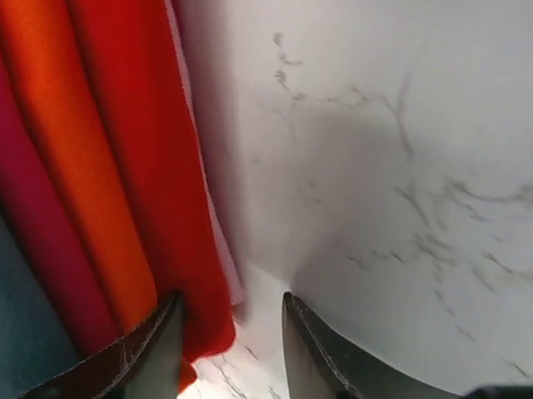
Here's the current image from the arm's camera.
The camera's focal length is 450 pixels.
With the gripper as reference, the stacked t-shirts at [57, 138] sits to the left.
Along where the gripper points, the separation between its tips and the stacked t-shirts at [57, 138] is 0.023 m.
